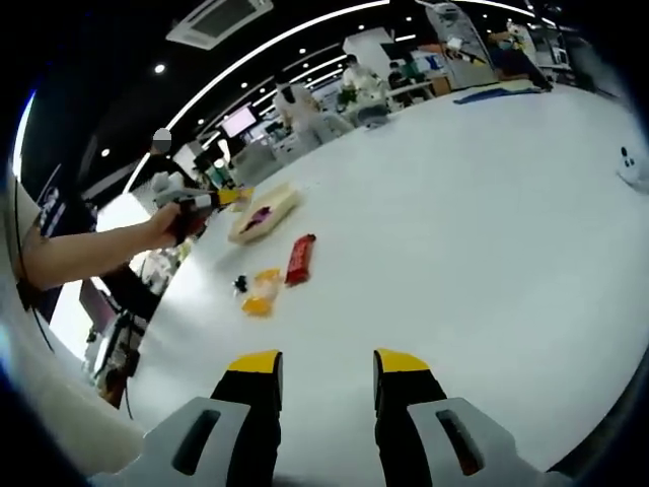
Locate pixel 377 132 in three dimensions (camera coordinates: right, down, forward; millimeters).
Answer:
(177, -425, 667)

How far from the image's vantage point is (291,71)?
4.121 metres

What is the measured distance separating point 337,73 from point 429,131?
19.760 ft

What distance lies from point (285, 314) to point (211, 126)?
6.029 meters

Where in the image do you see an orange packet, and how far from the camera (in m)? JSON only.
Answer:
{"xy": [261, 291], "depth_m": 0.267}

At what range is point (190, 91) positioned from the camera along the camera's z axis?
253.0cm

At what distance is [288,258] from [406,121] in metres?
0.657

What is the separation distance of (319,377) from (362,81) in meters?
3.984

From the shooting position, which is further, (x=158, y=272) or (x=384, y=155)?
(x=158, y=272)

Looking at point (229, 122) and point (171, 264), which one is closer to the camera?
point (229, 122)

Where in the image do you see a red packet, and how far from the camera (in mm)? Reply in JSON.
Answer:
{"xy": [300, 257], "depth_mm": 284}

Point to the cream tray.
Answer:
[267,213]

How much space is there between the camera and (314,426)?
0.123 meters

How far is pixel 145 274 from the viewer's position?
2.650m

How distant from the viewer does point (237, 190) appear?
1.297 feet

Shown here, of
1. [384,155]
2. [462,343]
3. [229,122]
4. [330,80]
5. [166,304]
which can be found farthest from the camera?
[330,80]

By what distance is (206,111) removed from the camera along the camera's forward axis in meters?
3.699

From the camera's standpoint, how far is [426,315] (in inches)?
5.95

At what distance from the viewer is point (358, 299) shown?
20.0 centimetres

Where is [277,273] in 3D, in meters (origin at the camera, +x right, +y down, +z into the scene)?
(-0.068, 0.029, 0.284)
